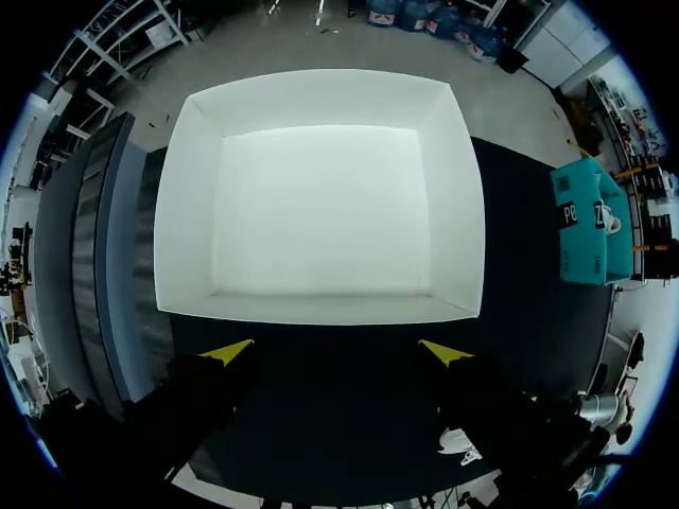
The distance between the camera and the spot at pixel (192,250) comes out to 29 centimetres.
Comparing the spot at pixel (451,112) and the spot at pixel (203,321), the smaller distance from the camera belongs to the spot at pixel (451,112).
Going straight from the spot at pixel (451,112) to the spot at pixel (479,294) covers 24 centimetres.
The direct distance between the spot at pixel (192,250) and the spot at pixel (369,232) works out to 28 centimetres.
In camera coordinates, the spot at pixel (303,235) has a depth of 35 centimetres.
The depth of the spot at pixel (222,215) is 34 centimetres.
